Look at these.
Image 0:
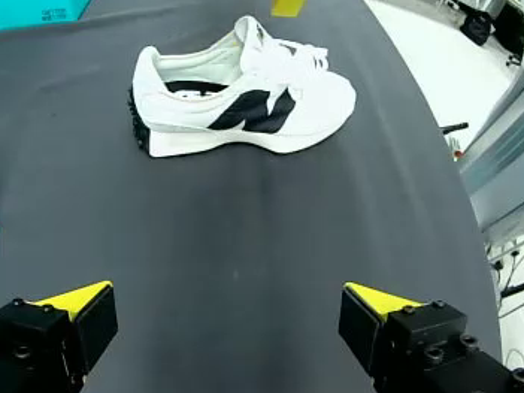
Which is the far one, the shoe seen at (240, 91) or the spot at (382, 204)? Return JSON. {"value": "spot at (382, 204)"}
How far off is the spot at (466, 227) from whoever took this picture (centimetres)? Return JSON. {"value_cm": 40.7}
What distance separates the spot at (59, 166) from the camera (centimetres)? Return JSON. {"value_cm": 31.4}
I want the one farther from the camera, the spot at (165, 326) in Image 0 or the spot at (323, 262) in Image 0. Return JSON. {"value": "spot at (323, 262) in Image 0"}
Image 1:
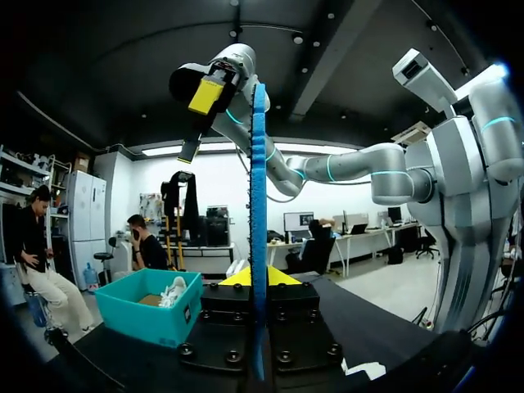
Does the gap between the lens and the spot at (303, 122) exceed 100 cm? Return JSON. {"value": true}
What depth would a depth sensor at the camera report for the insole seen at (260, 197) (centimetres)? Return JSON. {"value_cm": 6.4}
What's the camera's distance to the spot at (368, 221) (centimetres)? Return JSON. {"value_cm": 336.2}
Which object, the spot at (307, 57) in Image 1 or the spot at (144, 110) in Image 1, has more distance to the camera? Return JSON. {"value": "spot at (144, 110) in Image 1"}
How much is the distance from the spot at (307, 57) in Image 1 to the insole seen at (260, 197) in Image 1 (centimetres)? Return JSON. {"value_cm": 266.2}
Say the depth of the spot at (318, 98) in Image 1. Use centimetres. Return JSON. {"value_cm": 270.8}
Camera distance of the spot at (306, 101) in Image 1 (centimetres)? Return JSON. {"value_cm": 244.3}
